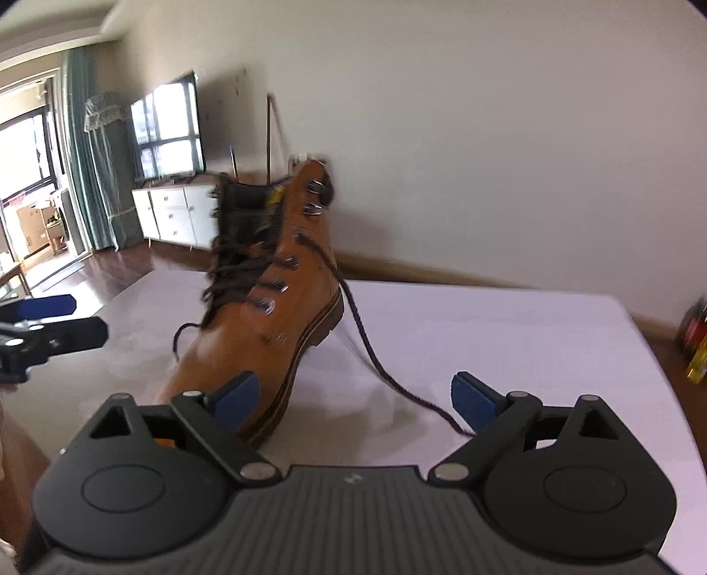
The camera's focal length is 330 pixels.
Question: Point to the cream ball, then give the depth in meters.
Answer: I don't see any cream ball in this image.

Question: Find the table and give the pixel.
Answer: (508, 336)

